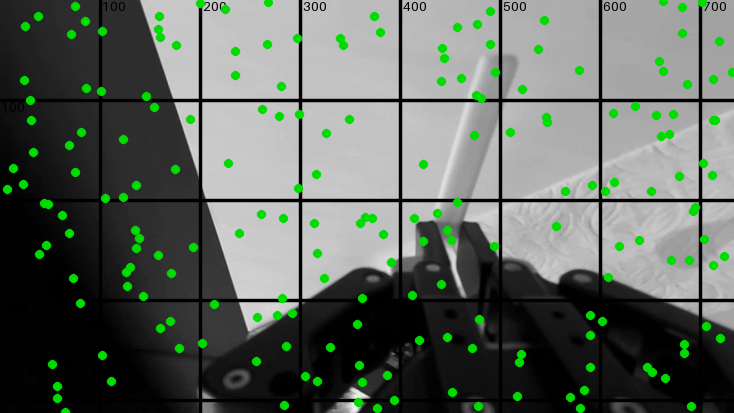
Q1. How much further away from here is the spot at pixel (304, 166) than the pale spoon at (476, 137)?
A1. roughly 115 mm

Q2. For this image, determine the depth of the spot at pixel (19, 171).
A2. roughly 637 mm

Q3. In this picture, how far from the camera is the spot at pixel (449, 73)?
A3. roughly 199 mm

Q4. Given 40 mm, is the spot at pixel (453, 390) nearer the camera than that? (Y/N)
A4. N

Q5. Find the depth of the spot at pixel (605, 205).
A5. roughly 246 mm

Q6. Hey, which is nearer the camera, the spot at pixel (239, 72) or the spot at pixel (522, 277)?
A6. the spot at pixel (522, 277)

